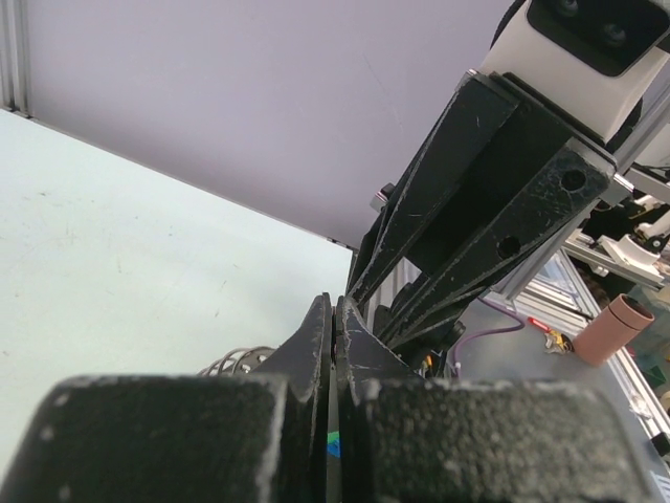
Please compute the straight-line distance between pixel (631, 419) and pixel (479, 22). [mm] 690 mm
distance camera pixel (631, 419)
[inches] 26.7 in
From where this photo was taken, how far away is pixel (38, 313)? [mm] 433 mm
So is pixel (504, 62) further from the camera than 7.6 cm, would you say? Yes
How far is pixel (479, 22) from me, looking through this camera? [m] 0.616 m
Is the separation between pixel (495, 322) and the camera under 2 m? Yes
